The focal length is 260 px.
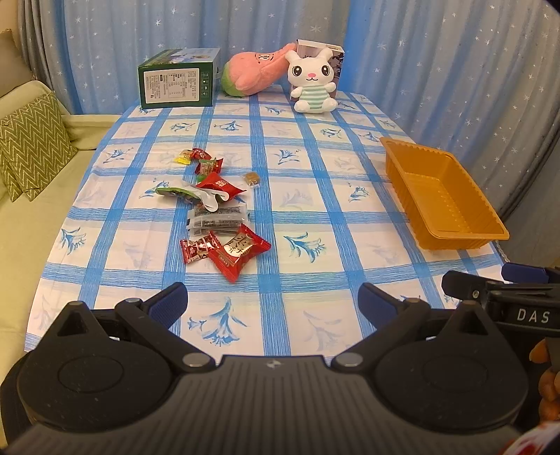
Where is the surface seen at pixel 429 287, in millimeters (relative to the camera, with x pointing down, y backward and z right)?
(97, -329, 230)

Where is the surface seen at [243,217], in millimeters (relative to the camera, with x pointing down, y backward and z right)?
(-5, -360, -41)

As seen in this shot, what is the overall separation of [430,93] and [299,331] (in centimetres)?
97.5

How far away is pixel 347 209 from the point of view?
1.388 feet

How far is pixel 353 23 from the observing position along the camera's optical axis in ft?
2.33

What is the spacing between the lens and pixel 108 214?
35.5 cm

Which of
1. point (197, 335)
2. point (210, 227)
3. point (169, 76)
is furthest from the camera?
point (169, 76)

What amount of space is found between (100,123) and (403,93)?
4.264 ft

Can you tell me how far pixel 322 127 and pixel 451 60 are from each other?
63.5cm

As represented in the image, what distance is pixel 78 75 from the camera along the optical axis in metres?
0.89

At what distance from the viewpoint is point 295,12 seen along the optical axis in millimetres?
681

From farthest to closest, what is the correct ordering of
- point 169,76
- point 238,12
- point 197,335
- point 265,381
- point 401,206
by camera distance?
point 238,12
point 169,76
point 401,206
point 197,335
point 265,381

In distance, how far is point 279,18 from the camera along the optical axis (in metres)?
0.74

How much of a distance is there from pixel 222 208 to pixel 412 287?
296 millimetres

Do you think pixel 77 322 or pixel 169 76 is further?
pixel 169 76

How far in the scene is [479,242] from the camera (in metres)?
0.36

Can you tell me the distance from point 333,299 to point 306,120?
1.563 feet

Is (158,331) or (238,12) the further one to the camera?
(238,12)

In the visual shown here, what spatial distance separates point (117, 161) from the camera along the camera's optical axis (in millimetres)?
446

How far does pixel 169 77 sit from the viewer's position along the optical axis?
1.842 feet

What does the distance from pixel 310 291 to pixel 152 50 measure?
42.82 inches

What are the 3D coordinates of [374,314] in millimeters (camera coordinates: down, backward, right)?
(43, -109, 47)
